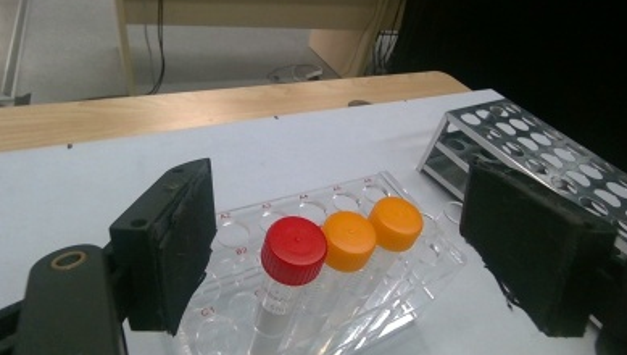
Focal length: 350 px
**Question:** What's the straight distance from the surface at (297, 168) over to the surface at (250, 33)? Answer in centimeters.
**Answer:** Around 222.0 centimeters.

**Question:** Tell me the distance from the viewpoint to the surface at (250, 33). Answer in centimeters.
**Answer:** The depth is 230.2 centimeters.

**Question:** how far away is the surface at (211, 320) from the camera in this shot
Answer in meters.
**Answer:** The camera is 0.146 meters from the surface at (211, 320).

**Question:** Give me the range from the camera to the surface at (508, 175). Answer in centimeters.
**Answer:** It's roughly 8.7 centimeters from the lens.

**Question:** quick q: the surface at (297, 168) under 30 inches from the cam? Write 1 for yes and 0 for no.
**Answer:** 1

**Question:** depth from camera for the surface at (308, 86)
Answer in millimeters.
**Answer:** 505 millimeters from the camera.

